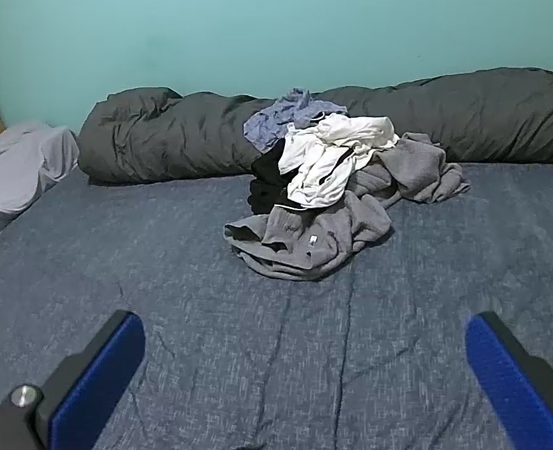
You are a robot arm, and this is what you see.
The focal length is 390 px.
For this image, determine the depth of the surface at (512, 193).
837 mm

Which one is closer up, the surface at (517, 103) or the surface at (336, 246)?
the surface at (336, 246)

Depth to the surface at (153, 28), please.
1281 mm

Find the distance between the surface at (367, 258) and the camera.
755 mm

